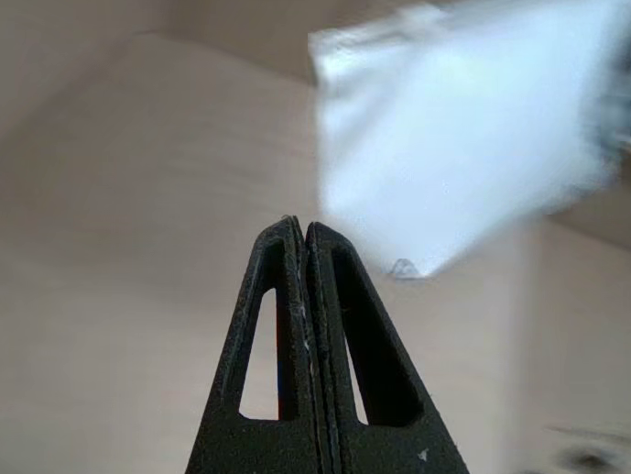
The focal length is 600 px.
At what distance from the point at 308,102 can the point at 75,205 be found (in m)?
0.205

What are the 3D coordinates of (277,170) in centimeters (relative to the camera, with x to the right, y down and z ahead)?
(-2.9, -4.7, 41.7)

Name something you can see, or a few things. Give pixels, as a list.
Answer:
- bag (451, 151)

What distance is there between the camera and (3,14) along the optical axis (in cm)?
33.7

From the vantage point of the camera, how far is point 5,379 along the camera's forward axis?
26.7 centimetres

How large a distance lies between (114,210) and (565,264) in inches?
52.89

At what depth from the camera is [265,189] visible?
1.319 feet

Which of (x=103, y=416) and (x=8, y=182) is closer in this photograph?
(x=103, y=416)

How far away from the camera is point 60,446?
0.254 m

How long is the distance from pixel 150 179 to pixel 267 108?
12.0 cm

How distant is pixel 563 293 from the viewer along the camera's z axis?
4.685 feet

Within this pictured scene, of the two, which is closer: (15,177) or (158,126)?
(15,177)

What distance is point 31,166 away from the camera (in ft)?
1.183

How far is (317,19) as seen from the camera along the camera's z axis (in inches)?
18.26

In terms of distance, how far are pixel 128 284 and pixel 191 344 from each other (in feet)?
0.165

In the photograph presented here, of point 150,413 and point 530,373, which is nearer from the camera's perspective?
point 150,413

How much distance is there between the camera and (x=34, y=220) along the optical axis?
0.334 meters

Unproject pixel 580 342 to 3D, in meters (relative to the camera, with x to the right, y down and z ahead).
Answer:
(0.558, 0.226, 1.346)
